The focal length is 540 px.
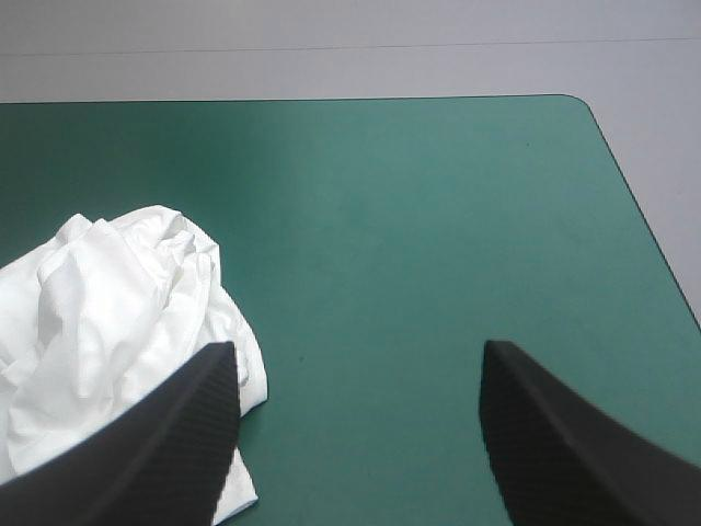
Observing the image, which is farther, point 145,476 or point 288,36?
point 288,36

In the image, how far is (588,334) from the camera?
457mm

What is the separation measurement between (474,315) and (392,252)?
101 millimetres

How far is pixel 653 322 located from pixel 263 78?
577 mm

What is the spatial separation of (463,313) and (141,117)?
1.585 feet

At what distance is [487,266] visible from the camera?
0.512 metres

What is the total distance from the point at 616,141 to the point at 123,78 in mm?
668

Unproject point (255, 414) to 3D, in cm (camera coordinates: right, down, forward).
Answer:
(-7.1, 13.5, 41.5)

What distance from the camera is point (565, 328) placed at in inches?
18.20

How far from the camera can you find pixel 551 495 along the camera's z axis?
0.084m

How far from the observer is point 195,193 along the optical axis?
596 millimetres

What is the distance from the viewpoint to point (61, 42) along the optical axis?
0.866m

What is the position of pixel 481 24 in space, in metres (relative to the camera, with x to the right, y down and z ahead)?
(0.213, -0.343, 0.878)

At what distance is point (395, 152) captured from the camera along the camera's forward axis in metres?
0.636

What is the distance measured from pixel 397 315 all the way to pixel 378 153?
23.1cm

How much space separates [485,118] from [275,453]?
473 millimetres

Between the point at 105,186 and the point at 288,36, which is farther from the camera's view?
the point at 288,36

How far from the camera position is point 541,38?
0.839m

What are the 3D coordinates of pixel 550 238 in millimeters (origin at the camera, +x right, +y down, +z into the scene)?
(198, 1, 534)

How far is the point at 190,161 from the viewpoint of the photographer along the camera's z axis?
63.6 cm

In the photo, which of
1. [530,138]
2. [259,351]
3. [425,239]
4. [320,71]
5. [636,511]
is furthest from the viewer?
[320,71]

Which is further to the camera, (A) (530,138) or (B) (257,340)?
(A) (530,138)

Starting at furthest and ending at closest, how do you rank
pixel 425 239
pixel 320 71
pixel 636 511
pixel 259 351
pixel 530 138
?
pixel 320 71
pixel 530 138
pixel 425 239
pixel 259 351
pixel 636 511
